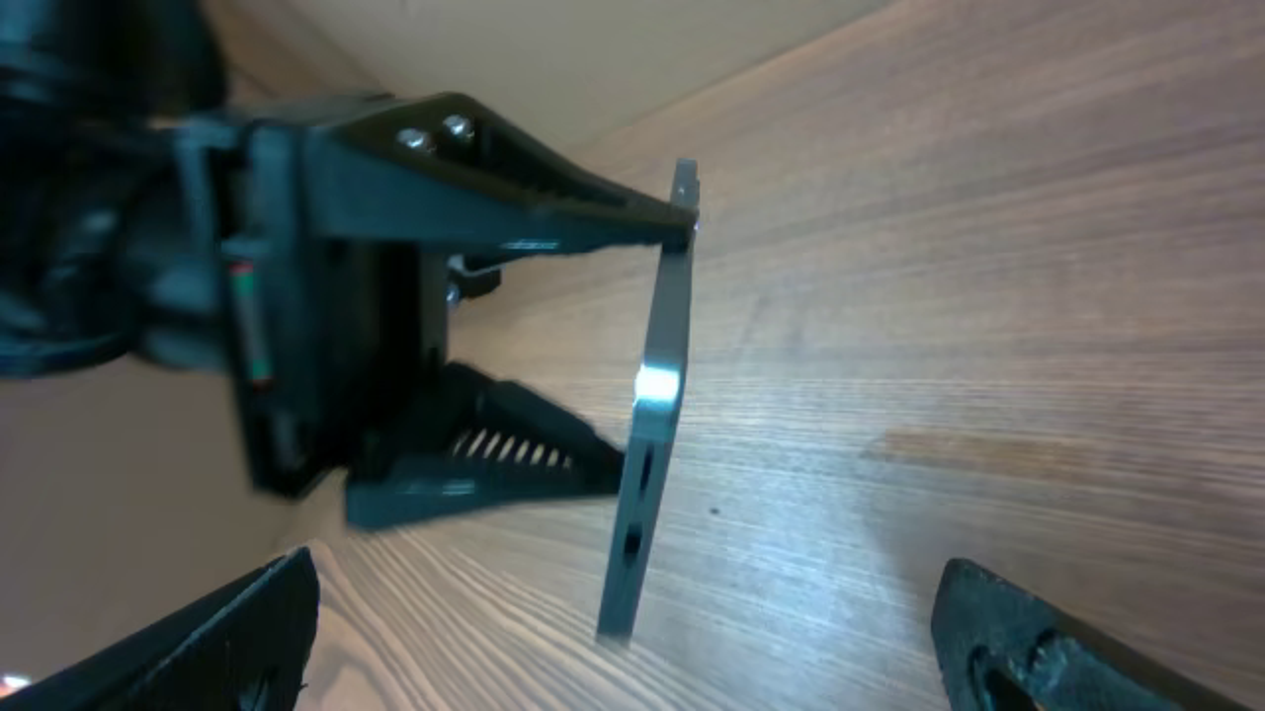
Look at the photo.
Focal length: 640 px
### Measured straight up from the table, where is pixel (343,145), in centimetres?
Approximately 25.0 centimeters.

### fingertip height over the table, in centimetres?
Approximately 19.0 centimeters.

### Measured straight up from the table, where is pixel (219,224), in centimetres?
Approximately 25.8 centimeters.

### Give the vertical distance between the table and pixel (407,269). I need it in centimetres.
Approximately 21.6 centimeters.

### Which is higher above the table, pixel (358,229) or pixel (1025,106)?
Pixel (358,229).

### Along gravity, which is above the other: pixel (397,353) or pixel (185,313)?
Pixel (185,313).

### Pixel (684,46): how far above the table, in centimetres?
Approximately 4.6 centimeters.

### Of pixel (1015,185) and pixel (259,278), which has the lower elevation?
Pixel (1015,185).

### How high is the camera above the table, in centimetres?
Approximately 26.0 centimeters.

